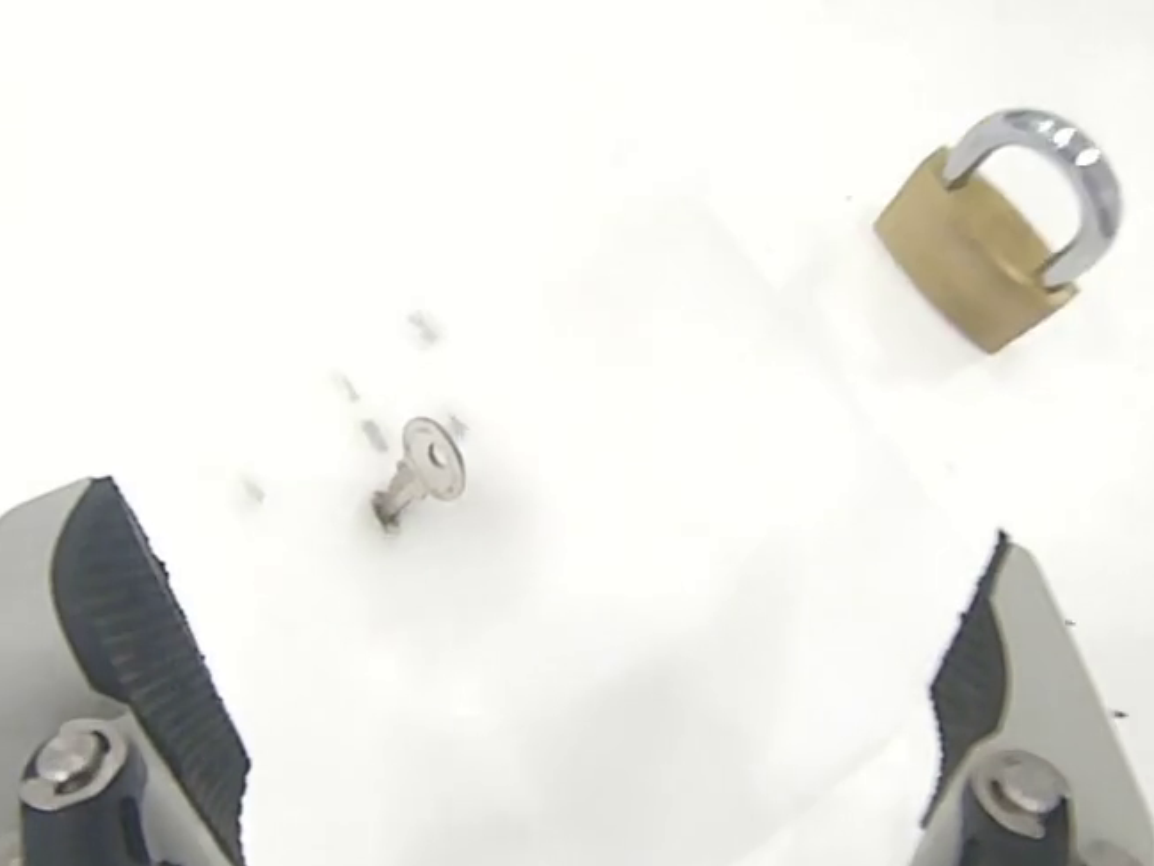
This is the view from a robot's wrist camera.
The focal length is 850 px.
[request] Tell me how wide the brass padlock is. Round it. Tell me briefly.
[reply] roughly 0.04 meters
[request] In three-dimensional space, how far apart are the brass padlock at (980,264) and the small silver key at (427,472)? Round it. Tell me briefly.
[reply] Best guess: 0.13 meters.
